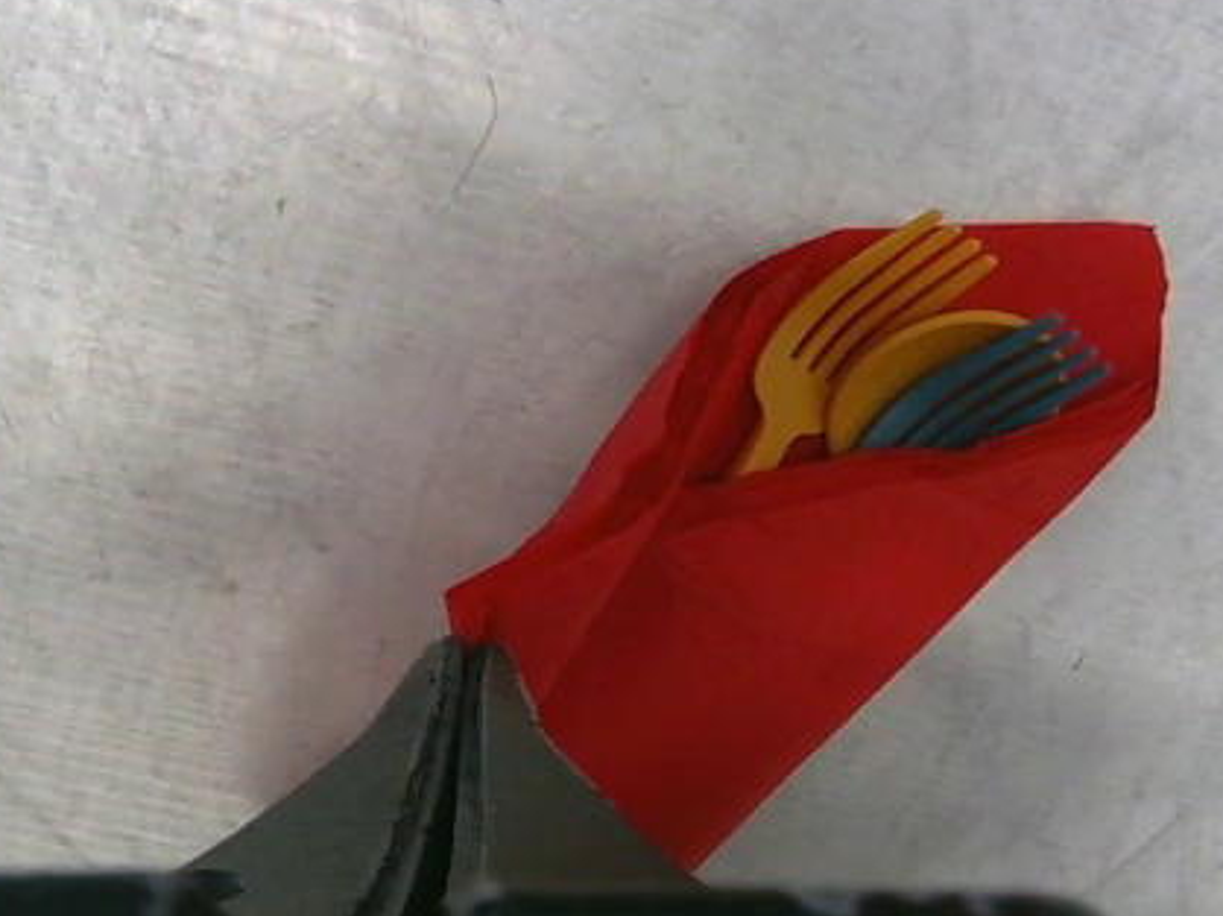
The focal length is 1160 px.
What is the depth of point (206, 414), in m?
0.218
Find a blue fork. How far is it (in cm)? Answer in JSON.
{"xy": [1010, 381], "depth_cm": 21.8}
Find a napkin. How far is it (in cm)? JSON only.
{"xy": [814, 610], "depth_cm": 22.8}
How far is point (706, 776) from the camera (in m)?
0.241
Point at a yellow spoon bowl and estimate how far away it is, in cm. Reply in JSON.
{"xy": [882, 376], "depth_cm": 21.7}
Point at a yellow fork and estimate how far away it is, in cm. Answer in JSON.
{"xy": [844, 329], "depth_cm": 21.6}
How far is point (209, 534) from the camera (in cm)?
22.5
